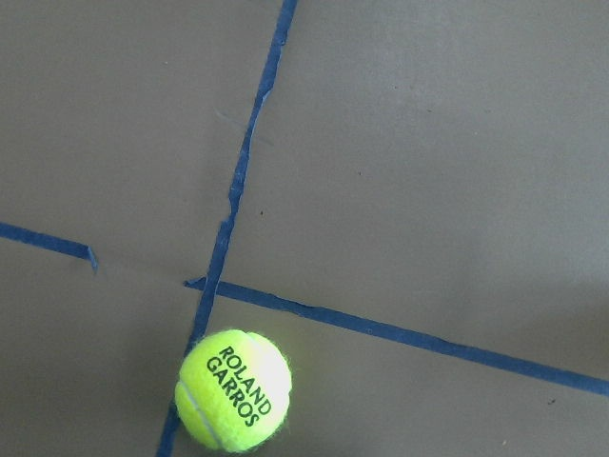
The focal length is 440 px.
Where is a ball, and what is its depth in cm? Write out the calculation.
Location: (233, 387)
Edges: (178, 381), (288, 399)
Apparent size = √((288 - 178)² + (399 - 381)²) = 111 px
Real size ≈ 6.5 cm
Depth = focal length × real size / apparent size = 440 × 6.5 / 111 = 25.8 cm
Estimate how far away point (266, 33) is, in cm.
31.9
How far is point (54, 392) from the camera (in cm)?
30.6
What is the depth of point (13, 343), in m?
0.309
